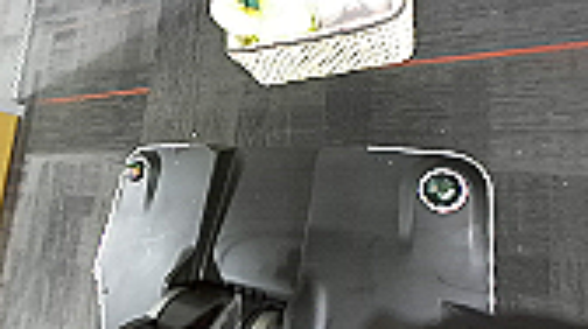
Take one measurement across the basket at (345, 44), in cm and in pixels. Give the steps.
Actual span ≈ 37.1 cm
Endpoints: (247, 68), (410, 29)
Span in pixels = sqrt((410 - 247)^2 + (68 - 29)^2) = 168 px
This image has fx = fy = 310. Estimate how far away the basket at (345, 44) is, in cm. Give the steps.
Depth = focal length * actual span / span in pixels = 310 * 37.1 / 168 = 68.5 cm
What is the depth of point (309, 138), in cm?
76.9
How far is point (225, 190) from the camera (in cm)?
54.4
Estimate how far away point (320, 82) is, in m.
0.780
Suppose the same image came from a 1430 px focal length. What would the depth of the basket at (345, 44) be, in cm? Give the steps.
Depth = focal length * actual span / span in pixels = 1430 * 37.1 / 168 = 315.8 cm
